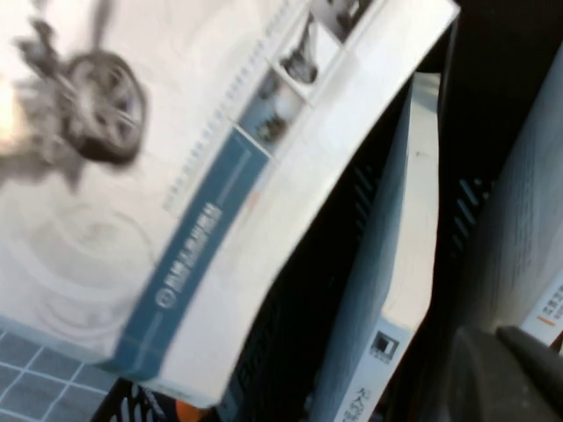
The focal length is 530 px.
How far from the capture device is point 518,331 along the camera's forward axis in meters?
0.112

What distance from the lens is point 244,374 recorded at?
35.9 cm

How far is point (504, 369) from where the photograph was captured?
9.4 centimetres

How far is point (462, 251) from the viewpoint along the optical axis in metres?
0.414

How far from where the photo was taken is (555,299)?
0.178 m

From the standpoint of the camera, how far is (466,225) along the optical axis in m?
0.409

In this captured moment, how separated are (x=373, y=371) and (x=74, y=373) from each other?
1.210ft

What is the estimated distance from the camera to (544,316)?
0.607 feet

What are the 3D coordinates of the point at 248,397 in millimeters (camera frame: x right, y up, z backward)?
(-20, -111, -338)

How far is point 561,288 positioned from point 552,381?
94 millimetres

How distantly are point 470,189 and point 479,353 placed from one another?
32.3cm

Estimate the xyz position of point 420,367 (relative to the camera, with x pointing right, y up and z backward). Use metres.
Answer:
(0.094, -0.097, -0.357)

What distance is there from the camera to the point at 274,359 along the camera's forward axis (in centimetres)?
35.9

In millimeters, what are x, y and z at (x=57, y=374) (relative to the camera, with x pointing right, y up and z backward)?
(-196, -135, -475)

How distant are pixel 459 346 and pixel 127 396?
0.951ft

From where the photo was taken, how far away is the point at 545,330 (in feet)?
0.618

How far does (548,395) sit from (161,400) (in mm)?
287
